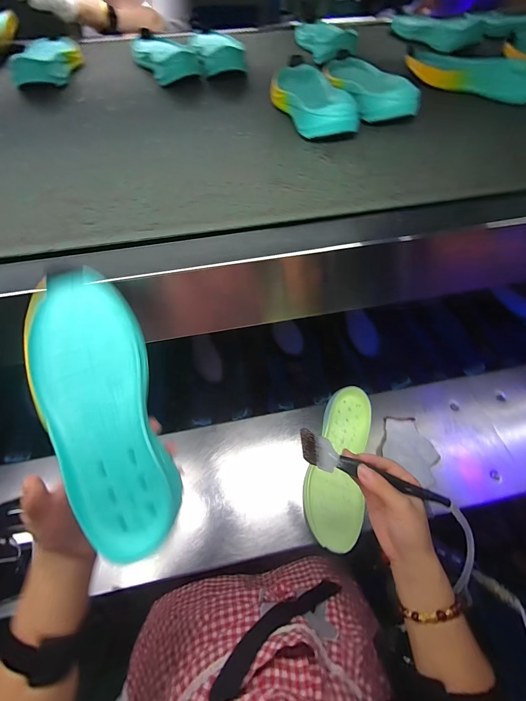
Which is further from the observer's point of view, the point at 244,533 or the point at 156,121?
the point at 244,533

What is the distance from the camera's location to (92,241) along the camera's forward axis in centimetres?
30.0

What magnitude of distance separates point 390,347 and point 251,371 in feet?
1.153

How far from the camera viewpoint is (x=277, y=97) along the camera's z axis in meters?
0.466

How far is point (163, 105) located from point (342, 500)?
72.8 centimetres

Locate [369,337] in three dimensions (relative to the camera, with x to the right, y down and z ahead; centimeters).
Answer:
(26.7, -3.3, 76.4)

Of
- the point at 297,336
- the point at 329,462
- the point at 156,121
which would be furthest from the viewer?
the point at 297,336

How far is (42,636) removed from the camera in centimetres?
27.4

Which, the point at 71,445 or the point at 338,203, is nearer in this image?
the point at 71,445

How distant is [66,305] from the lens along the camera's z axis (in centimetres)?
25.5

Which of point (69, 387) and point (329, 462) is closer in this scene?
point (69, 387)

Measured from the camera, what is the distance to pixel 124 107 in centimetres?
48.7

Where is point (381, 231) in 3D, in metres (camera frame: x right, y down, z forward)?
(0.114, -0.114, 0.293)

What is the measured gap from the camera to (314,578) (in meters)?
0.511

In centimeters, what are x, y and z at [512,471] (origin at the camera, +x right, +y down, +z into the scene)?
(47.1, 22.8, 57.9)

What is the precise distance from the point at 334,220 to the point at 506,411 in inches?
23.86

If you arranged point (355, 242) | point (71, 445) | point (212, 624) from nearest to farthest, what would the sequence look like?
1. point (71, 445)
2. point (355, 242)
3. point (212, 624)

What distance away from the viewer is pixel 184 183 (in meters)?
0.363

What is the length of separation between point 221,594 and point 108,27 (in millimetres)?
1211

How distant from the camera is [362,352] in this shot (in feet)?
2.500

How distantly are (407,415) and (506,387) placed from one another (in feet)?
0.843

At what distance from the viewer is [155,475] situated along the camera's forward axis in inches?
10.08

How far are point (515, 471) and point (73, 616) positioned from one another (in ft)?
2.354
